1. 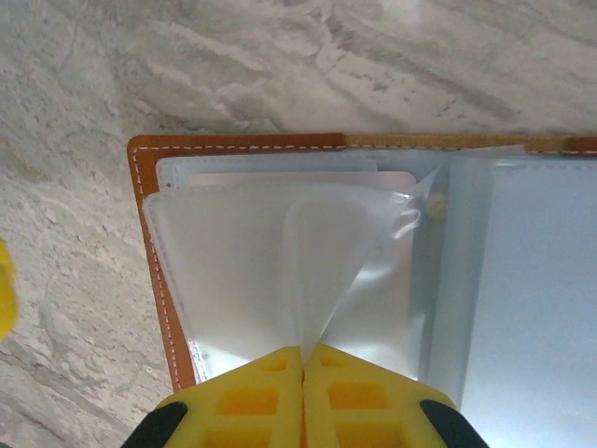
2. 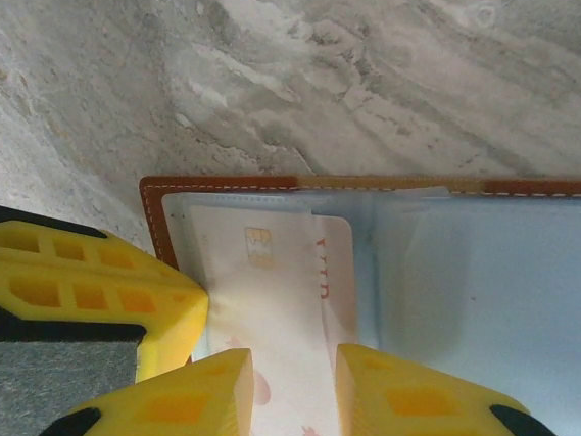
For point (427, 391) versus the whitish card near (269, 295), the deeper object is the whitish card near (269, 295).
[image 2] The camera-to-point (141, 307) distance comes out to 10.3 cm.
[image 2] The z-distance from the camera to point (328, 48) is 8.9 cm.
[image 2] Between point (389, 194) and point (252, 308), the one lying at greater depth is point (252, 308).
